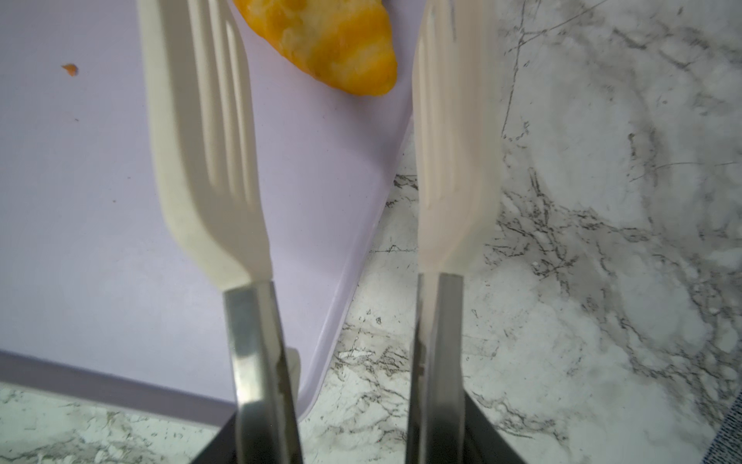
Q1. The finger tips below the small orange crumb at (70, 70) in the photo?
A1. Yes.

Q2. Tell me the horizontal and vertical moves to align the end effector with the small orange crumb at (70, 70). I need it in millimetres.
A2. Left: 148 mm, then up: 93 mm.

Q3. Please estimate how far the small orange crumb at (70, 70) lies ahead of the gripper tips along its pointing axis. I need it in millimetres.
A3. 93 mm.

